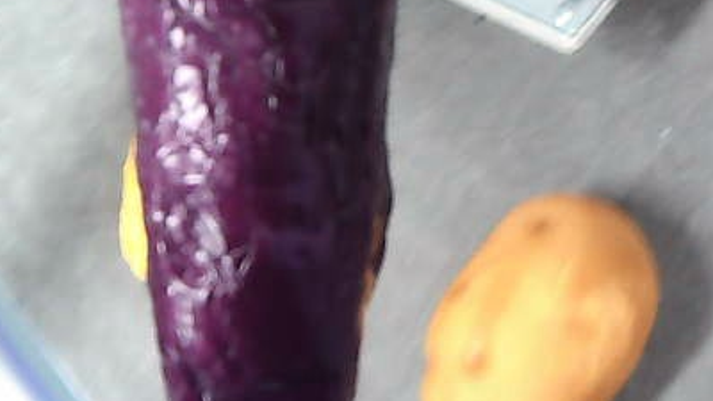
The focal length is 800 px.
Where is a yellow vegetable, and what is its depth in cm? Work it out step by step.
Location: (539, 332)
Endpoints: (459, 277), (622, 386)
Span in pixels = sqrt((622 - 459)**2 + (386 - 277)**2) = 196 px
Actual span ~ 6.0 cm
Depth = focal length * actual span / span in pixels = 800 * 6.0 / 196 = 24.5 cm
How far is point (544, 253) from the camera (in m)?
0.251
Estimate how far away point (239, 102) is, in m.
0.086
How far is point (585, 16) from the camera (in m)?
0.266
